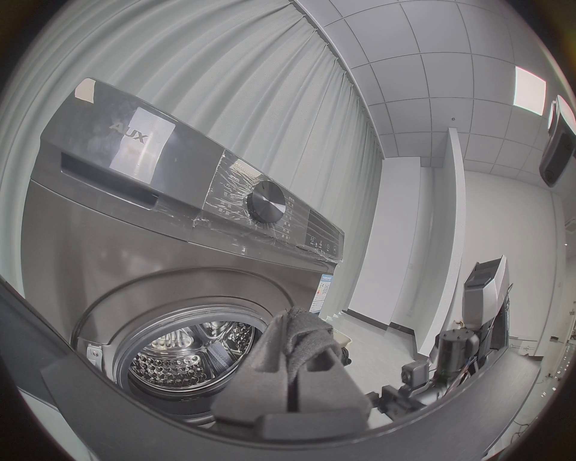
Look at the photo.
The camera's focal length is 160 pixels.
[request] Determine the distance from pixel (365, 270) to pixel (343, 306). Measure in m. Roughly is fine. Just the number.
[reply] 0.7
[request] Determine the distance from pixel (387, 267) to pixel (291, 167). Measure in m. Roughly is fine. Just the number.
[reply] 2.1
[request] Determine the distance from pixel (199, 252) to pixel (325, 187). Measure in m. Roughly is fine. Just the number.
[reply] 1.2
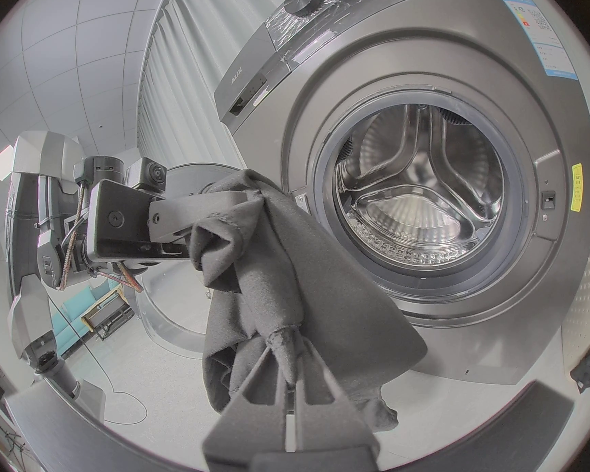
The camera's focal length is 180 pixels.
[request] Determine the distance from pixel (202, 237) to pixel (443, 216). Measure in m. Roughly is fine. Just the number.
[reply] 0.6
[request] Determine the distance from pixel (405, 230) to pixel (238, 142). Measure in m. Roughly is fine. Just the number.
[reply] 0.5
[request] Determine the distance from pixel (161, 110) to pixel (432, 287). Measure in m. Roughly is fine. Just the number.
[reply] 2.7
